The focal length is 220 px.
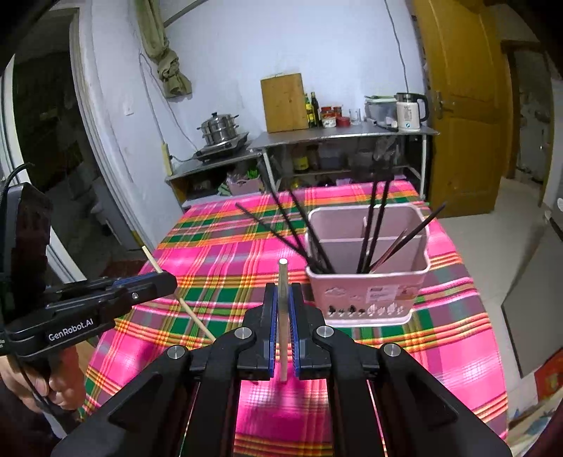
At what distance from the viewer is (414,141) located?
126.8 centimetres

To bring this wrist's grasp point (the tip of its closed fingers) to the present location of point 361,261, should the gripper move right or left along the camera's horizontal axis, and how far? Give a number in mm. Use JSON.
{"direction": "right", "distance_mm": 88}

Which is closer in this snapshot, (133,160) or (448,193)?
(133,160)

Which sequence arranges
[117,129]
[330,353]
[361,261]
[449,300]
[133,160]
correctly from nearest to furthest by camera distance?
[330,353]
[361,261]
[449,300]
[117,129]
[133,160]

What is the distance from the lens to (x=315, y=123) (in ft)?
4.690

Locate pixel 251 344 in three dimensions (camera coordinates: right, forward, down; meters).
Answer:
(-0.011, 0.074, 0.041)

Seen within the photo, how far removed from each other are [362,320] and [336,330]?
234 millimetres

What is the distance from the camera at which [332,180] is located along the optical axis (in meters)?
1.598

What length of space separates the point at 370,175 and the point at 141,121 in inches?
63.10

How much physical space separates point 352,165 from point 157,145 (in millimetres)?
1427

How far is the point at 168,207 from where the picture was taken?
142.6 centimetres

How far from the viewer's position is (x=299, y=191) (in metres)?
0.663

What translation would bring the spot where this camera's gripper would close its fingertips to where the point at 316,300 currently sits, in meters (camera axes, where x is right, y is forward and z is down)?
(0.046, 0.144, 0.047)

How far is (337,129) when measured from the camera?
4.140ft

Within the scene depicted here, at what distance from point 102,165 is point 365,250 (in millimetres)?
1542

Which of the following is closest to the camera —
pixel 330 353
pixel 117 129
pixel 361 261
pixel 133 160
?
pixel 330 353

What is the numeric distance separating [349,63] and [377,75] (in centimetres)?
23.0

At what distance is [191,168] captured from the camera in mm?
1345

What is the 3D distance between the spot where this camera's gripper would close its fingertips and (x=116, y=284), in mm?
132

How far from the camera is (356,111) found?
4.328 feet

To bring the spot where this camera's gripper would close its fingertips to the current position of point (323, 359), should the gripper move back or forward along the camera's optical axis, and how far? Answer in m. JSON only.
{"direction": "back", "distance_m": 0.061}

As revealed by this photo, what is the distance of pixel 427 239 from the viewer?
0.213 meters

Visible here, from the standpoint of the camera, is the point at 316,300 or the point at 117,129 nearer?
the point at 316,300

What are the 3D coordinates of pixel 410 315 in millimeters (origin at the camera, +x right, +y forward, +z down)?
(193, 265, 118)

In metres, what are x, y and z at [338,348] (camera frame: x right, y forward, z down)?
(0.021, 0.070, 0.041)

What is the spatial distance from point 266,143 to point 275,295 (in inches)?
50.70

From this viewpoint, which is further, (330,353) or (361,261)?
(361,261)
